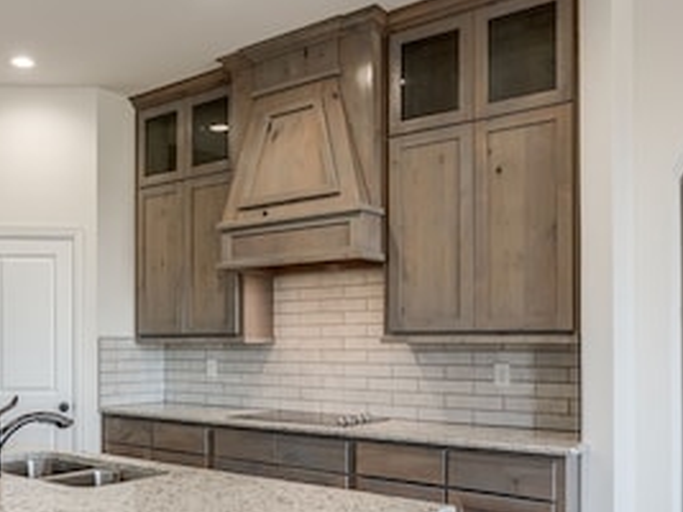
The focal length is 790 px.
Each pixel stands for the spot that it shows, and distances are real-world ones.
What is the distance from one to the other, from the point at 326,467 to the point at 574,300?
1.30 m

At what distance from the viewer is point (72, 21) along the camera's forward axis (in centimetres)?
398

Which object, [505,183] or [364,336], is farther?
[364,336]

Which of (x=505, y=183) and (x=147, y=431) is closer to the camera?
(x=505, y=183)

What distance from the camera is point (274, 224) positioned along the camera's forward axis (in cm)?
422

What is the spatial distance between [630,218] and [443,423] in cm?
127

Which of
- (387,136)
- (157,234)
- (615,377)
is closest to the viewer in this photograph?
(615,377)

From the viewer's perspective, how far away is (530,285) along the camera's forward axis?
3663mm

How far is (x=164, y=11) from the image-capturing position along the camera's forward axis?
3.96 meters

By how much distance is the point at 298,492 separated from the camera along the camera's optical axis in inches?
82.9

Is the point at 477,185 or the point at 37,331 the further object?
the point at 37,331

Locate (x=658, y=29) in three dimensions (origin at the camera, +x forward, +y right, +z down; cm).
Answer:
(385, 130, -94)

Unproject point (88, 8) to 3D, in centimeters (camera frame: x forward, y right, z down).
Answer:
(385, -124, -120)

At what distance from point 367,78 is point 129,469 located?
7.72 feet

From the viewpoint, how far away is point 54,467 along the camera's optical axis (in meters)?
2.61

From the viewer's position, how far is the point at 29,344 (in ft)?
15.3

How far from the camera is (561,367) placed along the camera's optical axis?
3922mm

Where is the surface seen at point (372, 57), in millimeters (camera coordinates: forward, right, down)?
(4088, 117, -948)

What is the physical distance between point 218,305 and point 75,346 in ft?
3.13

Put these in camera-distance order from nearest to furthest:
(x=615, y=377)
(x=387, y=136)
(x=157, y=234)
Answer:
(x=615, y=377) → (x=387, y=136) → (x=157, y=234)

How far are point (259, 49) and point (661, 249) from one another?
2200mm

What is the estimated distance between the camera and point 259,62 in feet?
14.7

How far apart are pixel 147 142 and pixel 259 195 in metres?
1.28
